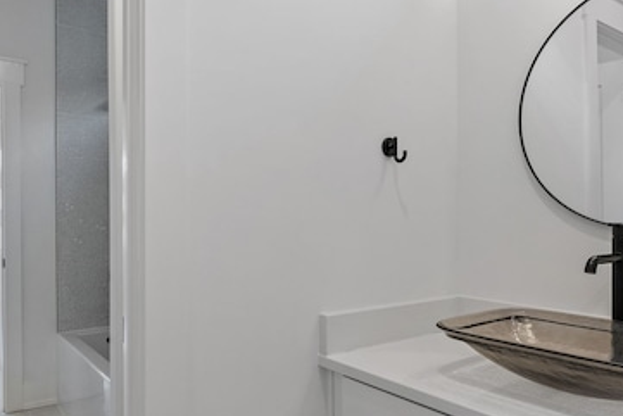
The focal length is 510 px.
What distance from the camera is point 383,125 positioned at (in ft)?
5.08

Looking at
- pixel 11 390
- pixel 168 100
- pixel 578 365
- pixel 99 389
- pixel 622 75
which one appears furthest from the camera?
pixel 11 390

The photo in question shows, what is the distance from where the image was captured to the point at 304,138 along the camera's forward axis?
1.38 metres

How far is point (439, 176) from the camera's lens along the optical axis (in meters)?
1.71

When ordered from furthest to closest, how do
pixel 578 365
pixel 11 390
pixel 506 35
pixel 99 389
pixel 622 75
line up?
pixel 11 390 > pixel 99 389 > pixel 506 35 > pixel 622 75 > pixel 578 365

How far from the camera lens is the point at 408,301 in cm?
159

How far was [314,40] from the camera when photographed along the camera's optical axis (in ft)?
4.63

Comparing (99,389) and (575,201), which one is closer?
(575,201)

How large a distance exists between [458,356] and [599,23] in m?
1.01

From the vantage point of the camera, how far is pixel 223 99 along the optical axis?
4.09ft

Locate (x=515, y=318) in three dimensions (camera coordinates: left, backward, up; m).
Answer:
(-0.57, -1.40, -0.31)

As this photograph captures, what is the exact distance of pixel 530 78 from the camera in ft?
5.16

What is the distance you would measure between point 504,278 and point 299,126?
2.72 feet

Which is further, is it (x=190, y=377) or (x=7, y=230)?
(x=7, y=230)

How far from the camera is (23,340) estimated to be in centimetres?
312

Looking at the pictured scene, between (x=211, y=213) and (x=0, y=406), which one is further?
(x=0, y=406)

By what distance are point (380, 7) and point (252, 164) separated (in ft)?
2.17

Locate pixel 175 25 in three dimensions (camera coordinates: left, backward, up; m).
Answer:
(0.30, -1.17, 0.41)

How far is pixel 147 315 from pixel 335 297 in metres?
0.53

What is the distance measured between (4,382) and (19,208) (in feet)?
3.51

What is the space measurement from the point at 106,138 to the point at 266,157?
2.53 m

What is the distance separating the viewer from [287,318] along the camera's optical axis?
1.32 metres

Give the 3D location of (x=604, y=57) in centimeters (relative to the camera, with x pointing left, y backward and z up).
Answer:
(-81, -142, 41)
